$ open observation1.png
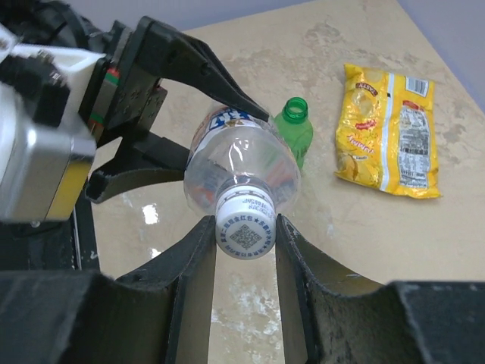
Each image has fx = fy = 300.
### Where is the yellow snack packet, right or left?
Right

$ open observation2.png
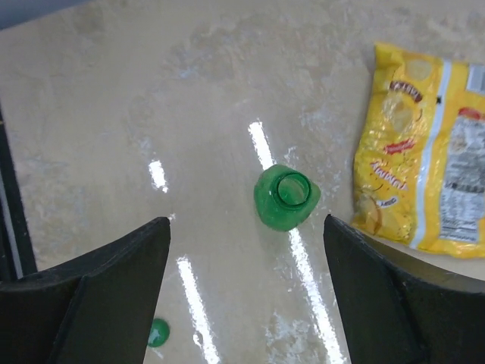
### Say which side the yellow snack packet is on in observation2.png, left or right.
Right

